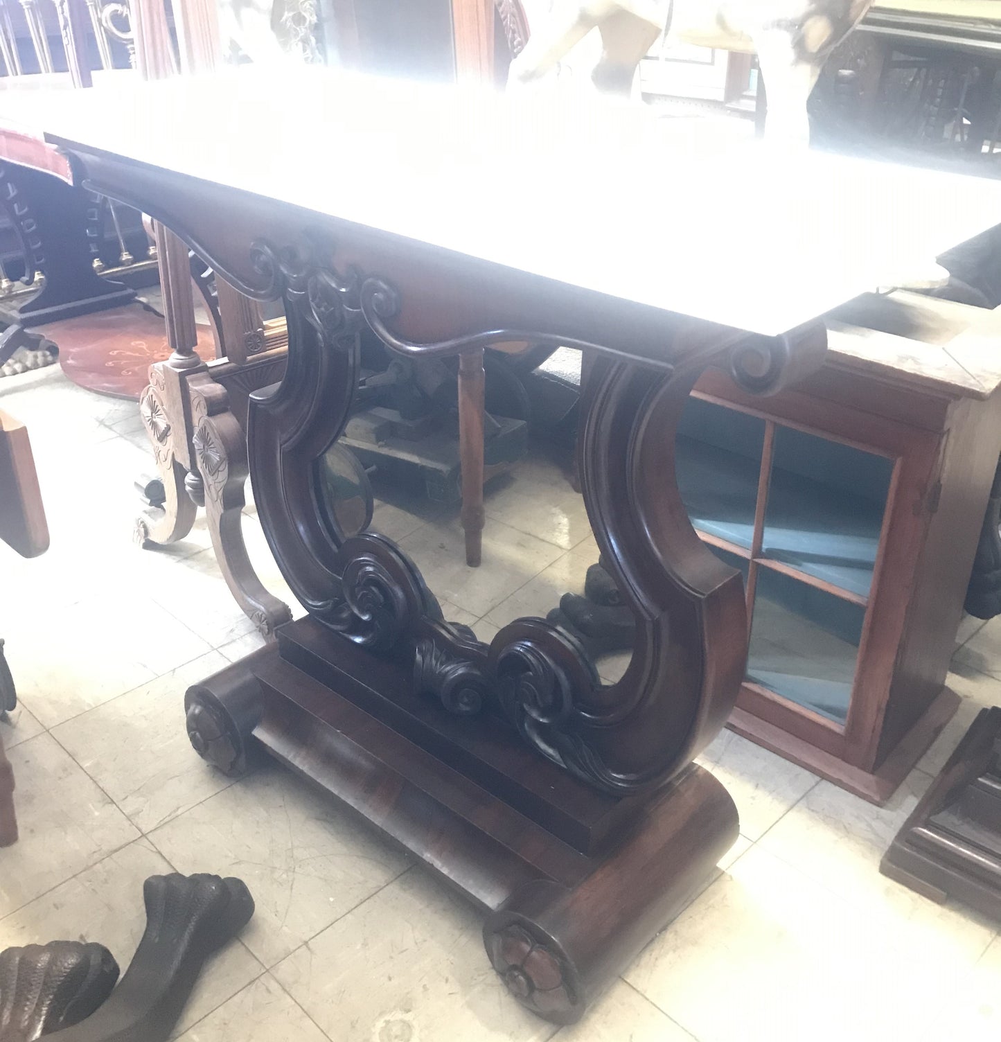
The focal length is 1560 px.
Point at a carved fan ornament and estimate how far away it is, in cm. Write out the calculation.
Location: (210, 456)
Edges: (201, 422), (219, 487)
Size in pixels = √((219 − 201)² + (487 − 422)²) = 67 px
Real size ≈ 10.4 cm
Distance from the camera = focal length × real size / size in pixels = 1560 × 10.4 / 67 = 242.1 cm
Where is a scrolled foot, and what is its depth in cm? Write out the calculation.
Location: (535, 972)
Edges: (488, 922), (578, 1018)
Size in pixels = √((578 − 488)² + (1018 − 922)²) = 132 px
Real size ≈ 15.2 cm
Distance from the camera = focal length × real size / size in pixels = 1560 × 15.2 / 132 = 179.6 cm
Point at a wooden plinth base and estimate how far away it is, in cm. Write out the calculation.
Location: (473, 810)
Edges: (219, 673), (669, 919)
Size in pixels = √((669 − 219)² + (919 − 673)²) = 513 px
Real size ≈ 63.4 cm
Distance from the camera = focal length × real size / size in pixels = 1560 × 63.4 / 513 = 192.8 cm
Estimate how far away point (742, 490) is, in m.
2.227
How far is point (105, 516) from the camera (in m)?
2.989
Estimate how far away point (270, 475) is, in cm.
212.1
